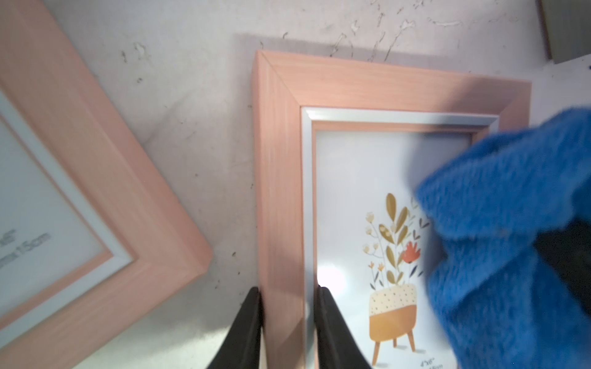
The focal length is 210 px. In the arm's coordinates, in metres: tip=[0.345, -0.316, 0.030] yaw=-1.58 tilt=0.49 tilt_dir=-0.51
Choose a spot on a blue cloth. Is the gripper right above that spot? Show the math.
Blue cloth: at (512, 191)
Where the gripper would land: (292, 298)
Gap right in the image ≈ 0.083 m
Gap up in the image ≈ 0.047 m
Image right, in the arm's axes = (cos(yaw), sin(yaw)) = (cos(-1.58), sin(-1.58)) = (-0.009, -1.000)
Image up, in the arm's axes = (-sin(yaw), cos(yaw)) = (1.000, -0.009)
Move = gap right * image right + gap up * image up = 0.083 * (-0.009, -1.000) + 0.047 * (1.000, -0.009) = (0.046, -0.083) m
Goal = tip + move = (0.345, -0.316) + (0.046, -0.083) = (0.391, -0.399) m
Length of the move = sqrt(0.046^2 + (-0.083)^2) = 0.095 m
Lined up (within 0.02 m)? 0.095 >= 0.02, so no
